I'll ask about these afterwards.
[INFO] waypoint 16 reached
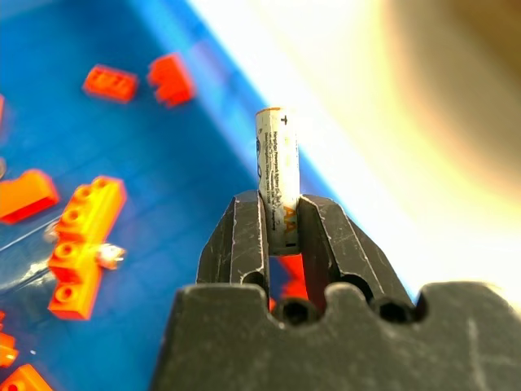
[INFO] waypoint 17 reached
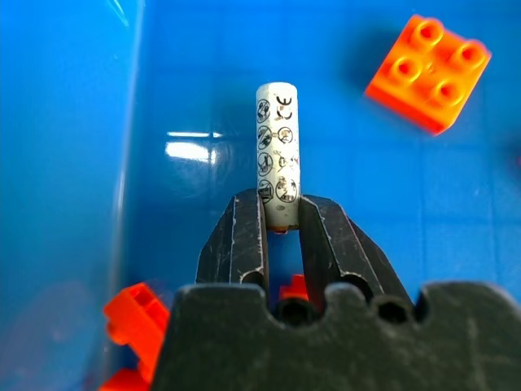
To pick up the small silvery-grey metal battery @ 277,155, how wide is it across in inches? 0.6in
